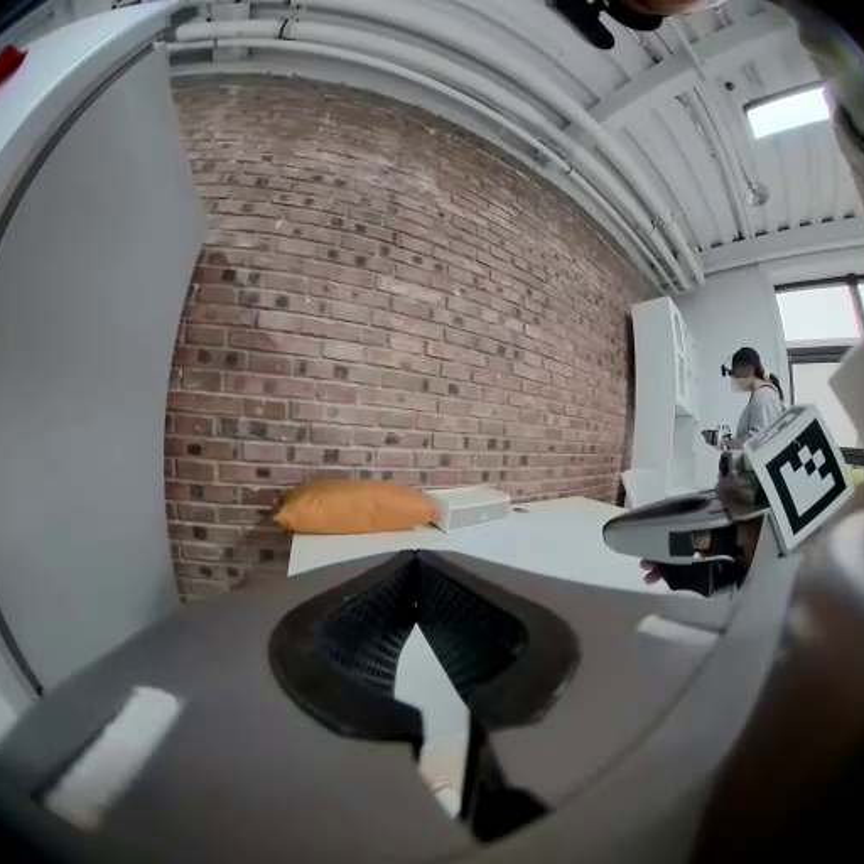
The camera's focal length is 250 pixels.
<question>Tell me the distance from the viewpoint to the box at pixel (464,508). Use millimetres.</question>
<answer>663 millimetres</answer>
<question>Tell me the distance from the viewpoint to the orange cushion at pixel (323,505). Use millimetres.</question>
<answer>523 millimetres</answer>
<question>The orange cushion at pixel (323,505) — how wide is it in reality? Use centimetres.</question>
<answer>11.8 centimetres</answer>
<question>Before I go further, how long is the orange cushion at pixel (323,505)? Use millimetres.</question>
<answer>349 millimetres</answer>
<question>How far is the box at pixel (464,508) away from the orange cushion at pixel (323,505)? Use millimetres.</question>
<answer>363 millimetres</answer>
